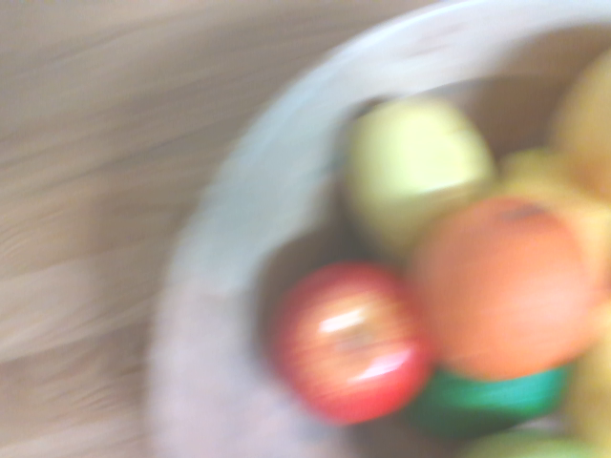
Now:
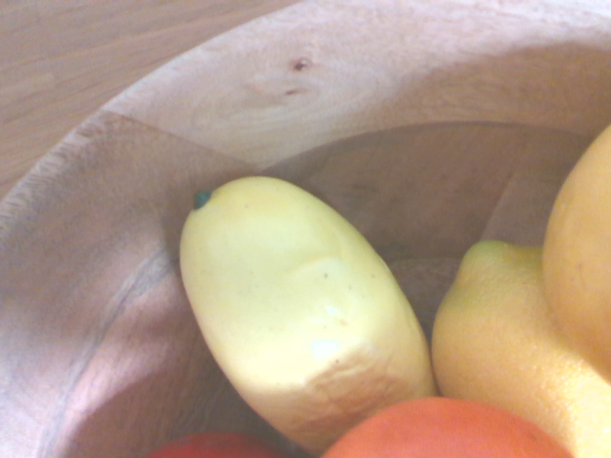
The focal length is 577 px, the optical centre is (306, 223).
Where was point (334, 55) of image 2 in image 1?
[437, 33]
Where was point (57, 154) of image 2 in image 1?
[291, 77]
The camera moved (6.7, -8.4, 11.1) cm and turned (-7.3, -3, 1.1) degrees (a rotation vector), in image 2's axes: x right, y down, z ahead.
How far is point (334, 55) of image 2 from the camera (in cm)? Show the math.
In image 1: (437, 33)
Lens distortion: small
With the camera's turn undone = (437, 33) rotated by (7.3, 3, -1.1) degrees = (472, -59)
Disparity in x = 472 − 334 = 138 px
Pixels from centre = 472 − 306 = 166 px
Depth = (focal length × move right − pixels from centre × move ahead) / disparity = (577 × 6.7 − 166 × 11.1) / 138 = (3865.9 − 1842.6) / 138 = 2023.3 / 138 = 14.7 cm
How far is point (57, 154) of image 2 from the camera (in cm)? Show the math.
In image 1: (291, 77)
Lens distortion: small
With the camera's turn undone = (291, 77) rotated by (7.3, 3, -1.1) degrees = (318, -4)
Disparity in x = 318 − 57 = 261 px
Pixels from centre = 318 − 306 = 12 px
Depth = (focal length × move right − pixels from centre × move ahead) / disparity = (577 × 6.7 − 12 × 11.1) / 261 = (3865.9 − 133.2) / 261 = 3732.7 / 261 = 14.3 cm
